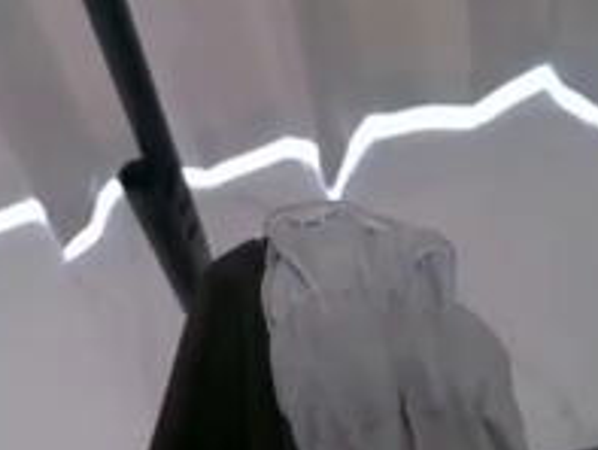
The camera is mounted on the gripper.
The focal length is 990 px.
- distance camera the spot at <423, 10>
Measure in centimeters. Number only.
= 142.7
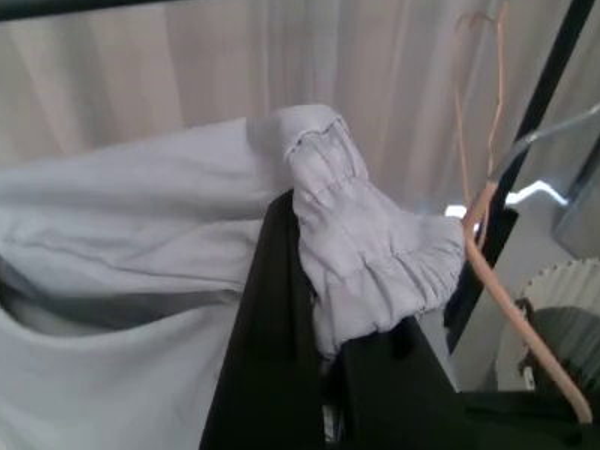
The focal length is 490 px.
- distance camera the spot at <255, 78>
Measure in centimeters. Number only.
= 116.4
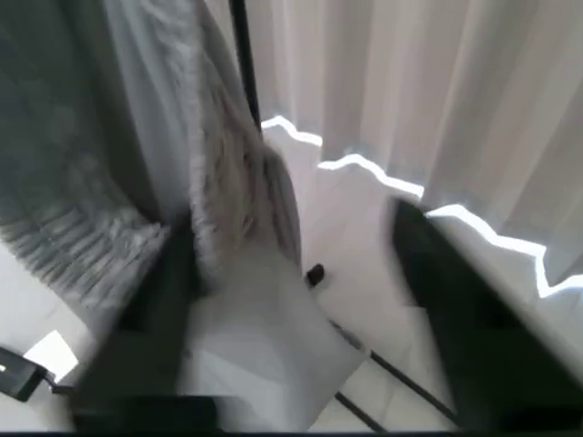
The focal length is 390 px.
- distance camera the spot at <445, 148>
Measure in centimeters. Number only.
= 119.0
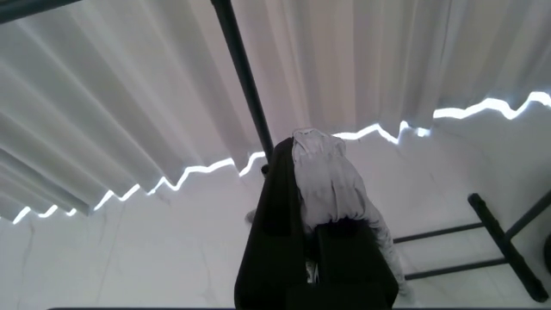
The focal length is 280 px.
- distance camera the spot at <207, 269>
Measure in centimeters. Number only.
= 126.2
